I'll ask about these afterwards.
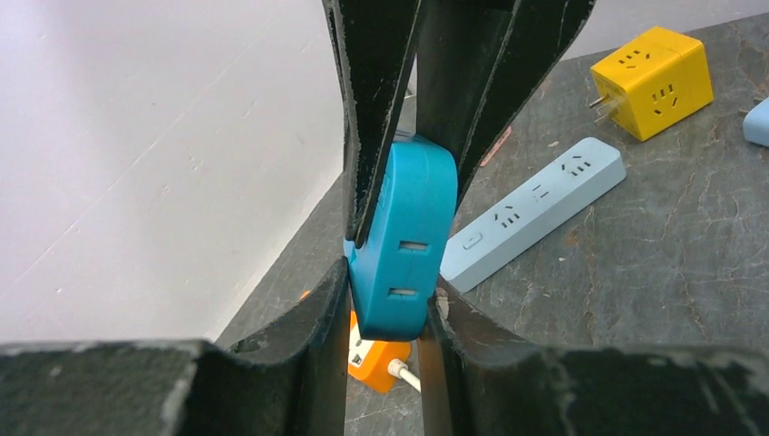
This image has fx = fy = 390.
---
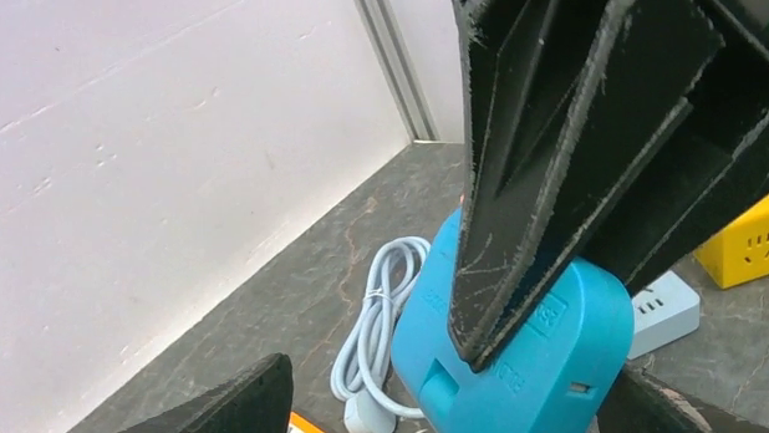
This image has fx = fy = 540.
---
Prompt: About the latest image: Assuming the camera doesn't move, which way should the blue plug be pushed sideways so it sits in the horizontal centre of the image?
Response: left

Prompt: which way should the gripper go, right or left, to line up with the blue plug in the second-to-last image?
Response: right

